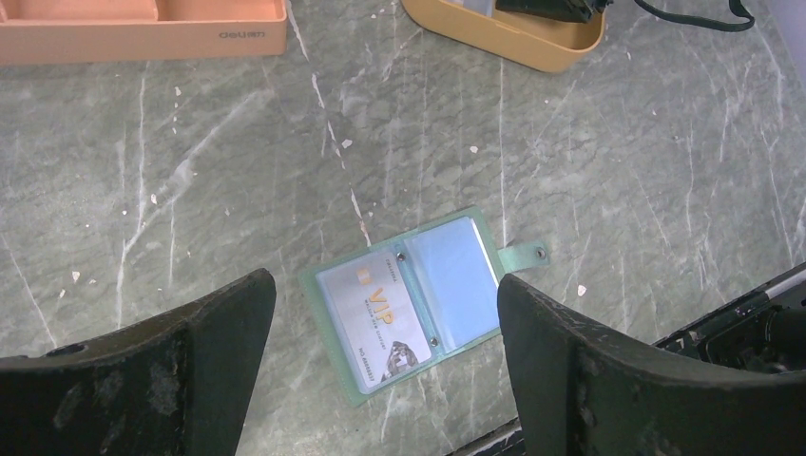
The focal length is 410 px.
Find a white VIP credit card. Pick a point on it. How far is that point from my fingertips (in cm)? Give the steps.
Where the fingertips would meet: pixel (384, 278), depth ≈ 14.9 cm
White VIP credit card: pixel (371, 299), depth ≈ 30.3 cm
Forward = object depth - fingertip depth = 30.3 - 14.9 = 15.4 cm
Right of the fingertips ≈ -1.7 cm
Down from the fingertips ≈ 3.4 cm
Distance = sqrt(forward^2 + right^2 + down^2) = sqrt(15.4^2 + (-1.7)^2 + 3.4^2) = 15.9 cm
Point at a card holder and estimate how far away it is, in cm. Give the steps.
Position in the image: (401, 298)
Edges: (410, 232), (457, 352)
Size in pixels = sqrt((457 - 410)^2 + (352 - 232)^2) = 129 px
True size ≈ 10.0 cm
Depth = focal length * true size / size in pixels = 410 * 10.0 / 129 = 31.8 cm
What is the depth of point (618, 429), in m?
0.066
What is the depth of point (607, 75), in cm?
42.4
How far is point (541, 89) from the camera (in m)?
0.396
